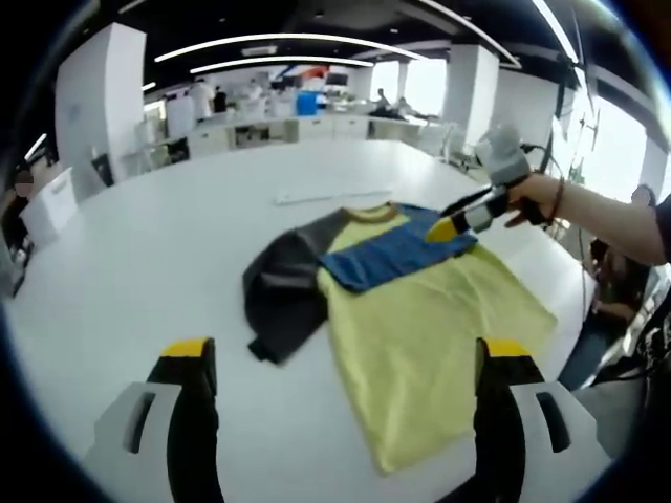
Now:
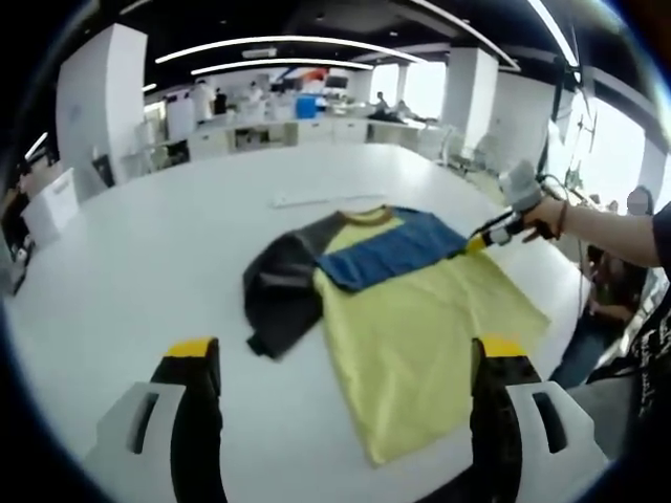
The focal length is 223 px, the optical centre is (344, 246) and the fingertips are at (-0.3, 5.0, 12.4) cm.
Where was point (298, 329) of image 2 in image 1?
[302, 332]
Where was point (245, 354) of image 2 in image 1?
[247, 359]
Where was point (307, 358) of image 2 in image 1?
[312, 363]
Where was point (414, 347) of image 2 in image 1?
[423, 350]
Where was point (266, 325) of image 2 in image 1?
[269, 328]
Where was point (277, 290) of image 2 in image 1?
[280, 292]
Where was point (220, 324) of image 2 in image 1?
[220, 325]
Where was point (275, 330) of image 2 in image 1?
[278, 334]
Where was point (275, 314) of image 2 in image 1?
[278, 317]
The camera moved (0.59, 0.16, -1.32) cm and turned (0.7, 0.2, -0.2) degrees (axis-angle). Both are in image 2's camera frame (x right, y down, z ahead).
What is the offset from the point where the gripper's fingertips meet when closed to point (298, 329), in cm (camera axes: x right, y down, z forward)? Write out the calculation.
Match in image 1: (302, 332)
Lens distortion: small
With the camera's turn undone = (302, 332) rotated by (-0.7, -0.2, 0.2) degrees = (301, 335)
Parallax in y = 335 - 329 = 6 px, too small to triangulate
Depth ~ 25.1 cm
Right of the camera ~ -5.5 cm
Down from the camera ~ 9.9 cm
From the fingertips = (right, down, depth) - fingertips = (-5.5, 9.9, 25.1) - (-0.3, 5.0, 12.4) = (-5.2, 4.9, 12.7) cm
Would closing now pinch that exact spot? no
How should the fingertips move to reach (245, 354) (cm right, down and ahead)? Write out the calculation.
Match in image 1: (247, 359)
Lens distortion: too large to triangulate
Depth ~ 22.0 cm
Right of the camera ~ -11.5 cm
Down from the camera ~ 12.6 cm
From the fingertips = (right, down, depth) - fingertips = (-11.5, 12.6, 22.0) - (-0.3, 5.0, 12.4) = (-11.2, 7.6, 9.6) cm
Would closing now pinch that exact spot? no
